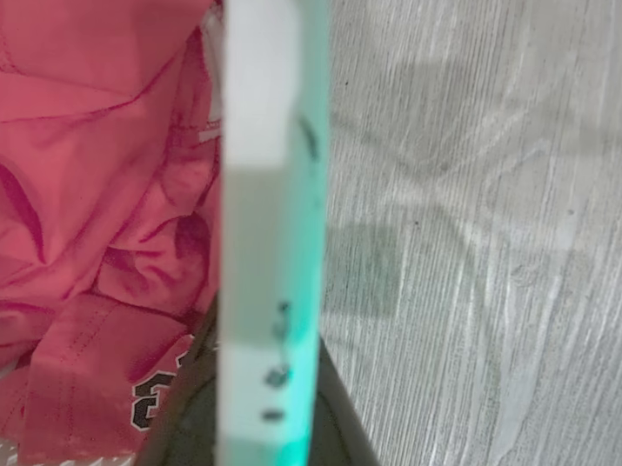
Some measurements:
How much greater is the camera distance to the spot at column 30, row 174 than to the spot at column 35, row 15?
2.4 centimetres
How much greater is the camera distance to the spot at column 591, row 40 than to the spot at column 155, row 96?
2.7 centimetres
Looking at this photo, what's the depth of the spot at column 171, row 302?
20.1 centimetres
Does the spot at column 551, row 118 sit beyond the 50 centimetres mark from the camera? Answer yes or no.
No
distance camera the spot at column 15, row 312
18.6 centimetres
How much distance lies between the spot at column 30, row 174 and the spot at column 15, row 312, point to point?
6.9 centimetres
